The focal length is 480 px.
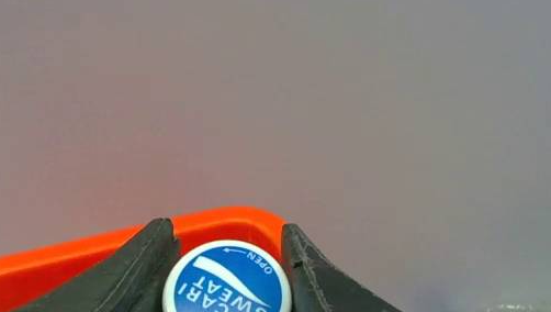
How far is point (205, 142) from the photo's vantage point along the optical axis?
455 mm

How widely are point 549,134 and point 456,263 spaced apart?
0.196 m

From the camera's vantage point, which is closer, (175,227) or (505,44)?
(175,227)

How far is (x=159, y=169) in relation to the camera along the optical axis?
1.511ft

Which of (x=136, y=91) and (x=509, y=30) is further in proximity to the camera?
(x=509, y=30)

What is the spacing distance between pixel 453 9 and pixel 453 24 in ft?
0.048

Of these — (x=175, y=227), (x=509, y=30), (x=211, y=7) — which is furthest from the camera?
(x=509, y=30)

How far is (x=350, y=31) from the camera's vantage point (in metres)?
0.423

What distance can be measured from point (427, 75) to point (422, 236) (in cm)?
21.7

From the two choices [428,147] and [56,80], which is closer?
[56,80]

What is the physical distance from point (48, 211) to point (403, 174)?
0.374 meters

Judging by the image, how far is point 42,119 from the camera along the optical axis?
407 millimetres

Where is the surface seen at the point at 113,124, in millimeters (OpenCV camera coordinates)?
(-147, -28, 424)

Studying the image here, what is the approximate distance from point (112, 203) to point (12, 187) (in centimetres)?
9.5

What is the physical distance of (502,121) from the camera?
0.513 meters

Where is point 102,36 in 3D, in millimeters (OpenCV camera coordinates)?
(-140, -96, 380)

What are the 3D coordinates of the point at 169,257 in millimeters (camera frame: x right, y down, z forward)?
(-28, 27, 121)

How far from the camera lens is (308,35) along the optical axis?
0.417 metres

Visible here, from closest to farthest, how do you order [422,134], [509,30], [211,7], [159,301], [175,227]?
[159,301], [175,227], [211,7], [509,30], [422,134]

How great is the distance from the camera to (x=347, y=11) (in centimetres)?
41.2

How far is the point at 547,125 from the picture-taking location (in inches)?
20.84

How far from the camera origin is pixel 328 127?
0.474 metres

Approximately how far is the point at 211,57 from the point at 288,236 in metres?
0.308
